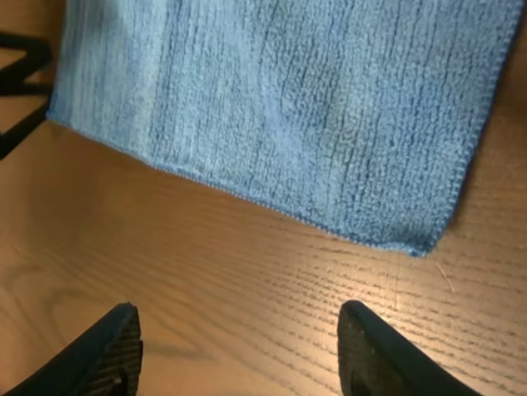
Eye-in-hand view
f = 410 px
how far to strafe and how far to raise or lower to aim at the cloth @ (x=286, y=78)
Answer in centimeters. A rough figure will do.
right: 2cm, then up: 4cm

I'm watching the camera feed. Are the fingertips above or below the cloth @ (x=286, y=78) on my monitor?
below

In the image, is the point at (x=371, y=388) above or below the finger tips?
below

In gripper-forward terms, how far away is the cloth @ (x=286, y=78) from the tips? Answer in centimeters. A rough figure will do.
12cm

